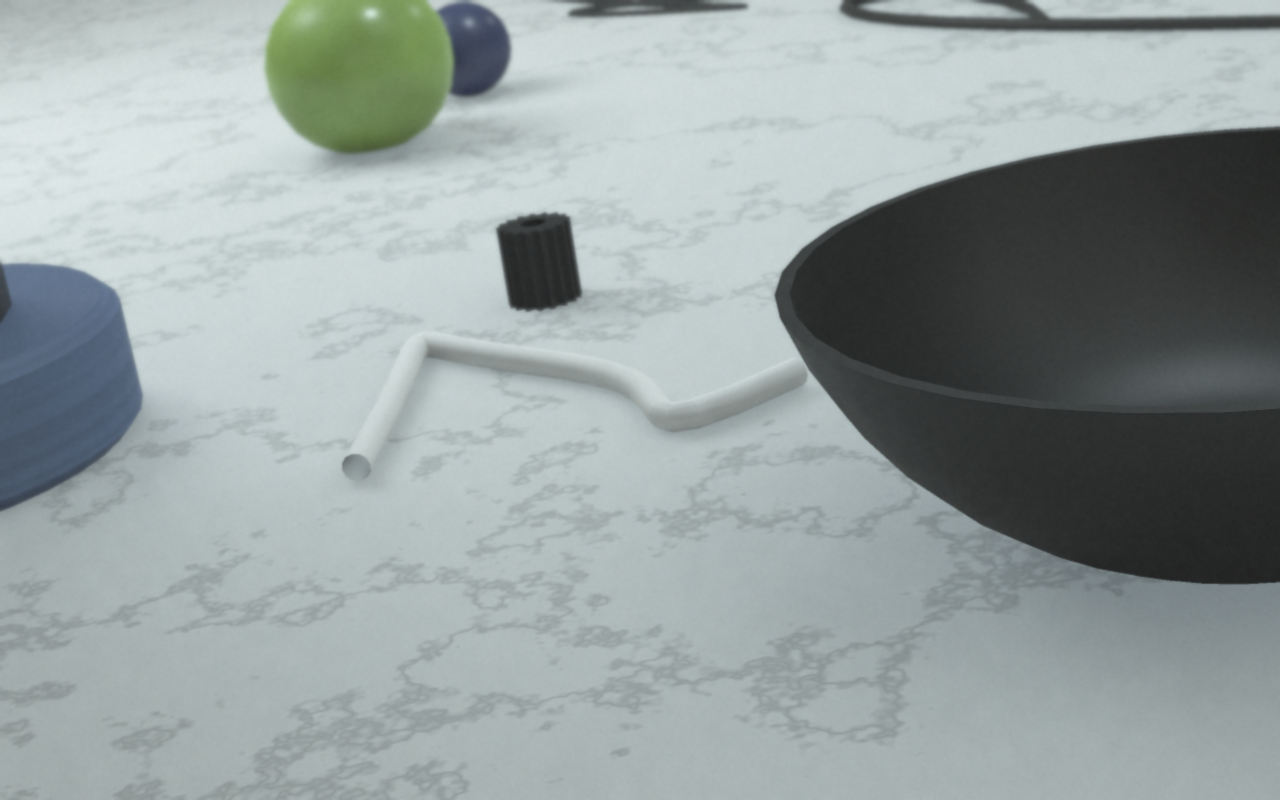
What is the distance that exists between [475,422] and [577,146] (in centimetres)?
28.3

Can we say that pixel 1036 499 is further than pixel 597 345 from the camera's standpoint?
No

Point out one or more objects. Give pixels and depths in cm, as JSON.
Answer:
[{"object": "ball", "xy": [475, 47], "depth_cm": 87.8}]

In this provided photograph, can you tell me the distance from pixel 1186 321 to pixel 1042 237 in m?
0.036

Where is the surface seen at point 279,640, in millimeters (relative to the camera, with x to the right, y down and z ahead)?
(-71, 47, 421)

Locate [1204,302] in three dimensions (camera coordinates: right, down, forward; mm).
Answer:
(124, -21, 470)

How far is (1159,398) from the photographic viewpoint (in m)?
0.459

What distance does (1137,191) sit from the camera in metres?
0.478

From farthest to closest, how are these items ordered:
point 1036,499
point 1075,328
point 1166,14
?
point 1166,14, point 1075,328, point 1036,499

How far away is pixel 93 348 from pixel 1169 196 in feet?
0.857

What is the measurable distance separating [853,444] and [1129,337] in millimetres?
65

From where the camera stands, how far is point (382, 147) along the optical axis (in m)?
0.816

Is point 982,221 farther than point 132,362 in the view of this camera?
No

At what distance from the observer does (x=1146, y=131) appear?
69.0 cm

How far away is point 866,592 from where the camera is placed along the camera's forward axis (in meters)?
0.403

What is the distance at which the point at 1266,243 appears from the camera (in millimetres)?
470

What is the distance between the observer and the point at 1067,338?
1.533 ft

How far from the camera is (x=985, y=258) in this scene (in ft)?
1.541
